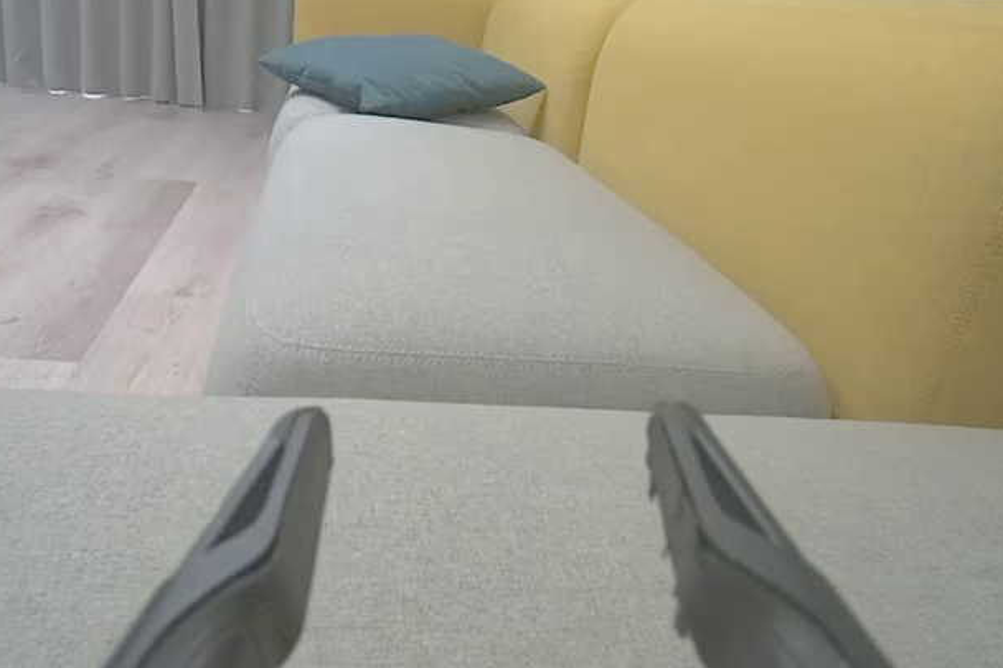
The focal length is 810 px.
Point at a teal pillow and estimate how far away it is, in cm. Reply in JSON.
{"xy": [385, 75], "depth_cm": 165.9}
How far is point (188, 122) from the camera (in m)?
3.15
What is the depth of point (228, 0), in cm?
340.5
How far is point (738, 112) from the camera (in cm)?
104.3
